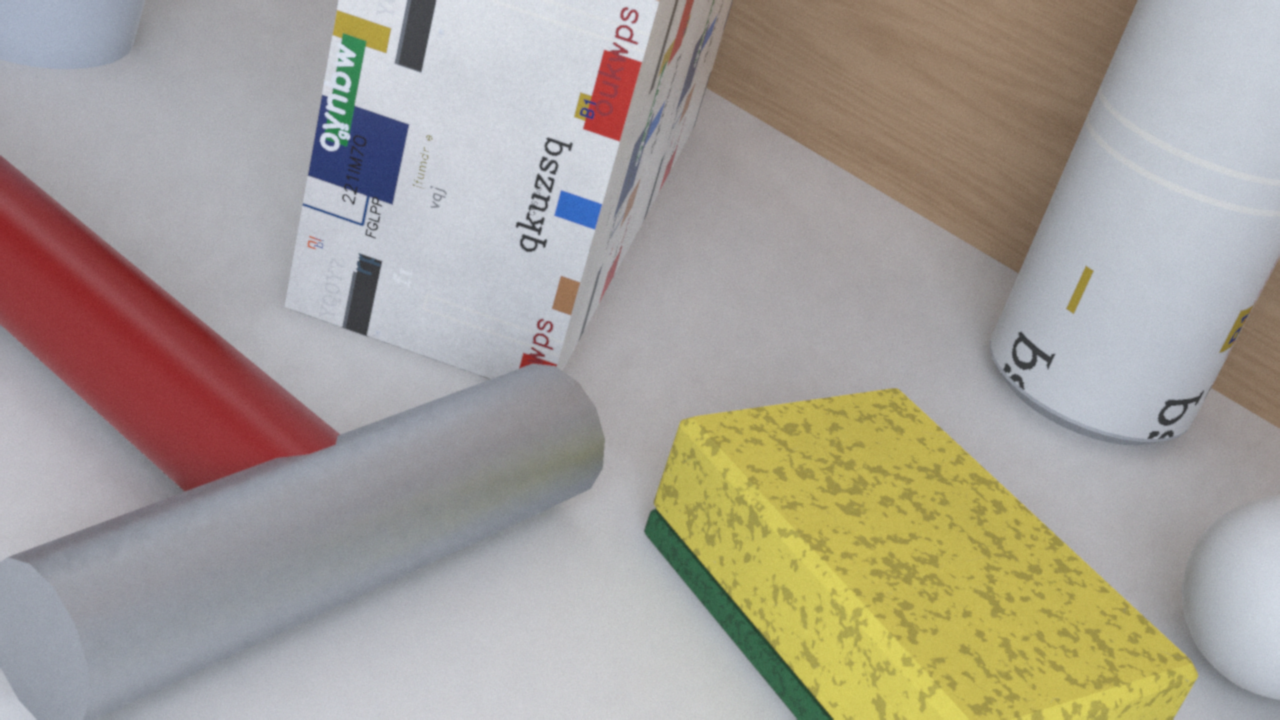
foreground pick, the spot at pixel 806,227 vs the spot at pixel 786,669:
the spot at pixel 786,669
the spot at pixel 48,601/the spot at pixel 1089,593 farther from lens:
the spot at pixel 1089,593
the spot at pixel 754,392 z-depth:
38 centimetres
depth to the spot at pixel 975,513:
31 centimetres
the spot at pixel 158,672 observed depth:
24 centimetres
